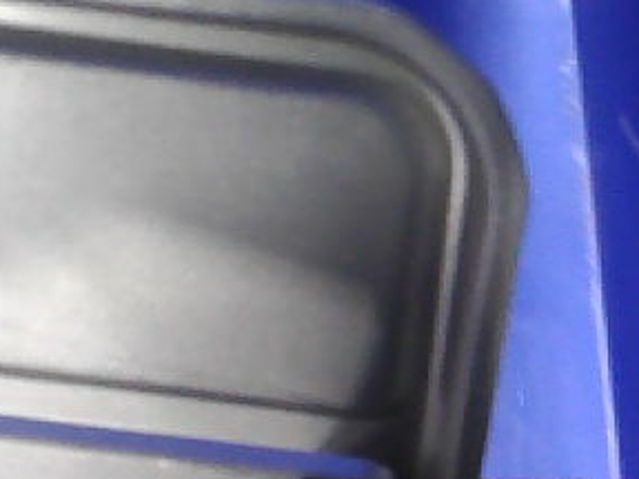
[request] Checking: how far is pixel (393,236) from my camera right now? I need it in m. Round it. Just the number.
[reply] 0.11
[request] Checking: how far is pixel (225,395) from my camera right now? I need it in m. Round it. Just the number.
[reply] 0.12
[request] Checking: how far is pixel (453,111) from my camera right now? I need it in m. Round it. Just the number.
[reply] 0.10
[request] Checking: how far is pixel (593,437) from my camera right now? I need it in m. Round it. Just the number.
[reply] 0.33
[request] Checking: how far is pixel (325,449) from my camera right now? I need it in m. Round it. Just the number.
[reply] 0.12
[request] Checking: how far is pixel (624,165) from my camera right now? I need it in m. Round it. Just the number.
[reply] 0.32
